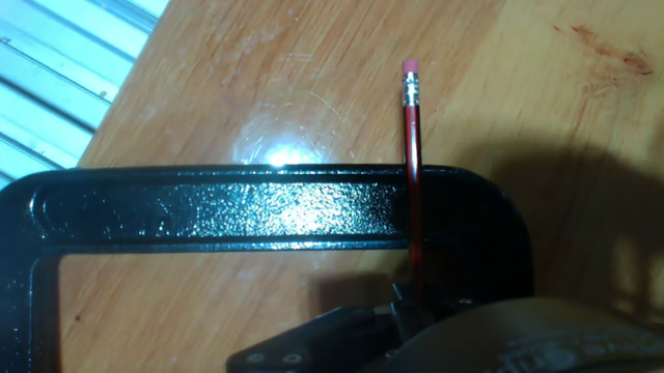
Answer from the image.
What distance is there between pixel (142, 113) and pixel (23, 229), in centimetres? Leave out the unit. 8.7
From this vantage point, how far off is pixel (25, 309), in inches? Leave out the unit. 9.7
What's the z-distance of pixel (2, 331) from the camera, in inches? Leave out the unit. 9.6
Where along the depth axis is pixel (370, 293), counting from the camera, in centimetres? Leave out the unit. 26.7
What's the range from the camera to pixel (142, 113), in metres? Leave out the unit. 0.264
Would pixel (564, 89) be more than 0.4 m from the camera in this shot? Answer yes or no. No.
